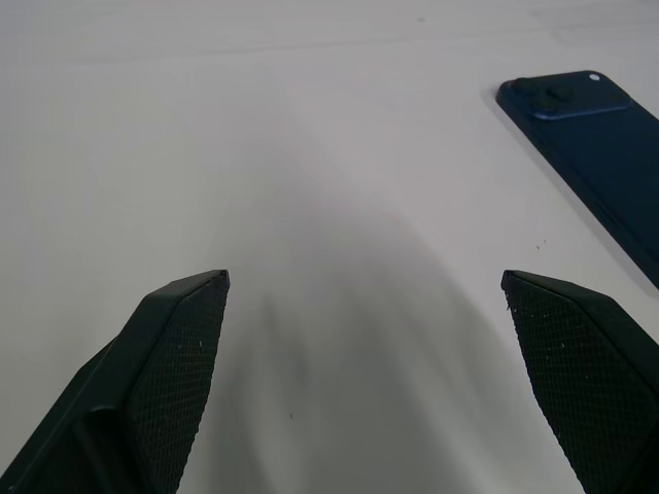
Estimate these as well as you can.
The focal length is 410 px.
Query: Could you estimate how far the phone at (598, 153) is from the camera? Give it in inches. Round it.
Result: ~8 in
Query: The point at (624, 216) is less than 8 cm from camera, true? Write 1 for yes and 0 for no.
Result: 0
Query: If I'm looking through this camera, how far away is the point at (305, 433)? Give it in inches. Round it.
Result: ~5 in
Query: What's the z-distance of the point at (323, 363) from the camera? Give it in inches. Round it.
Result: ~5 in
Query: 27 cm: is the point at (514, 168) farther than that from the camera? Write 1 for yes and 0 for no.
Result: 0
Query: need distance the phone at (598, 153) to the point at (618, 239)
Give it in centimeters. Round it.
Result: ~5 cm
